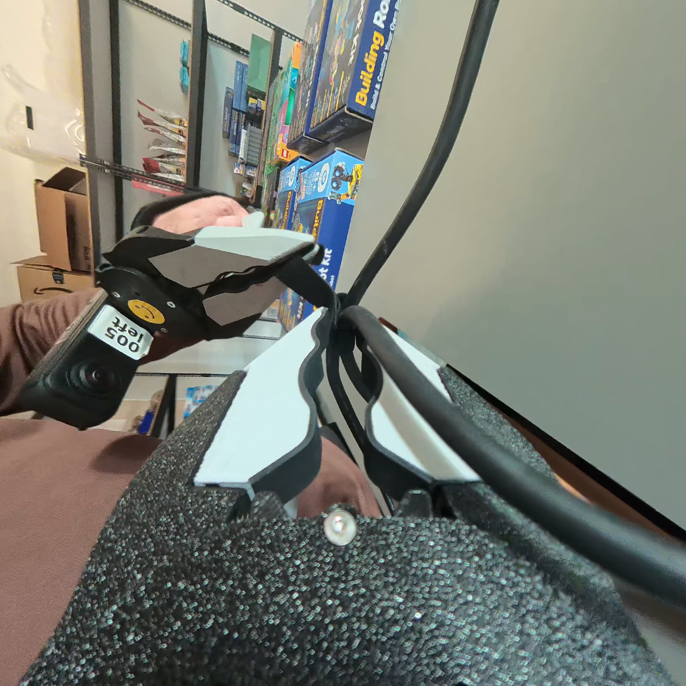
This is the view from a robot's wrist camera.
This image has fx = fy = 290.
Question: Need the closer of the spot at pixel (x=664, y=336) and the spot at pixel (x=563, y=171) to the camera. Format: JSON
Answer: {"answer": "spot at pixel (x=664, y=336)"}

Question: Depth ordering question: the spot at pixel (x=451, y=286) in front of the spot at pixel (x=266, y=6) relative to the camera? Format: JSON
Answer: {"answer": true}

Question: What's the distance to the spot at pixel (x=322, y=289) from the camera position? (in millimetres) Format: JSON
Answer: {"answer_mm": 161}

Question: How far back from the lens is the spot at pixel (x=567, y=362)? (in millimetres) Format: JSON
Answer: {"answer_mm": 156}

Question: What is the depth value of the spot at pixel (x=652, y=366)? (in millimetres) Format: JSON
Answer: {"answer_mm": 125}

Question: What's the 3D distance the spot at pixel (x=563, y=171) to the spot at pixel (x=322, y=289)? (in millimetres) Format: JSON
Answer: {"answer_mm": 154}

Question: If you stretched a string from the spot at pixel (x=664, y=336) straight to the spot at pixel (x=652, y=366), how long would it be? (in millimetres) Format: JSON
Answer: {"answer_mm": 14}

